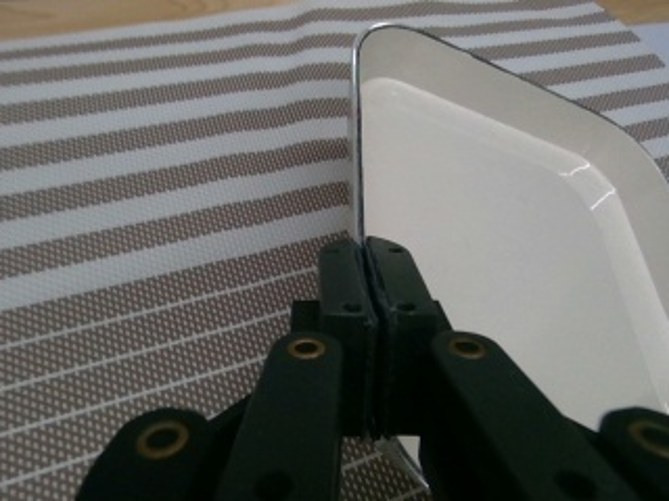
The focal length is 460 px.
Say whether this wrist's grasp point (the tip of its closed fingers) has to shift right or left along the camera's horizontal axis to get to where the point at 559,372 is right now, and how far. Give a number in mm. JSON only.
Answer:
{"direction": "right", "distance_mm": 68}

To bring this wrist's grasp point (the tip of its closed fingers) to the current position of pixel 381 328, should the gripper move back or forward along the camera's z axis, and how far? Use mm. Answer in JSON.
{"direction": "back", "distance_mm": 33}

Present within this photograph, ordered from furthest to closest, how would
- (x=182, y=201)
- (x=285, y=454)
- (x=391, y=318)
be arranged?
1. (x=182, y=201)
2. (x=391, y=318)
3. (x=285, y=454)

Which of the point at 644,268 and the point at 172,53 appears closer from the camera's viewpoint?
the point at 644,268

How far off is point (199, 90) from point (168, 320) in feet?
0.352

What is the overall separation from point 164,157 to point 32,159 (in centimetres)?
4.8

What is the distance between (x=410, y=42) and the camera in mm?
195

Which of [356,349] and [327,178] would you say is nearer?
[356,349]

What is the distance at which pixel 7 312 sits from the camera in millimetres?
135

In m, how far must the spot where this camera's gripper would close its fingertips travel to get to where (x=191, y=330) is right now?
0.061

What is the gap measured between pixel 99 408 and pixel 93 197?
0.249 ft

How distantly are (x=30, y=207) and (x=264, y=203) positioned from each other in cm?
8.2

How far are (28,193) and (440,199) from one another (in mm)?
153

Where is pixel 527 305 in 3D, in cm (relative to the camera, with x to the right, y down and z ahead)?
(6.9, 2.0, 16.5)

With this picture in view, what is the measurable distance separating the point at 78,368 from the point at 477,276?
0.444ft

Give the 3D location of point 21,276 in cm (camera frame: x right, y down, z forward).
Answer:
(-10.1, 0.8, 14.2)

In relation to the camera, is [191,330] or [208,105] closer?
[191,330]

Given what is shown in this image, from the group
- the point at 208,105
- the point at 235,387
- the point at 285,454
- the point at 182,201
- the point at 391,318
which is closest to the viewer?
the point at 285,454

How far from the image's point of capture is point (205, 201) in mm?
168

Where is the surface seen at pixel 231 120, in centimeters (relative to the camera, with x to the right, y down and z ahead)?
(-4.4, -5.5, 19.1)

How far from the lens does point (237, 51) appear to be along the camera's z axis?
0.216m

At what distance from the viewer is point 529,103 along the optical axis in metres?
0.204

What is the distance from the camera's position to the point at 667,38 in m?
0.290

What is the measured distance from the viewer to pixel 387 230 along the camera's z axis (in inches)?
6.63

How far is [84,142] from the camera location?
172 mm

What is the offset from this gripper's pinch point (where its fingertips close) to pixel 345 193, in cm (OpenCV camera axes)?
(0.0, -3.0, 6.8)

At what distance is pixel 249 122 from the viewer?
19.2 cm
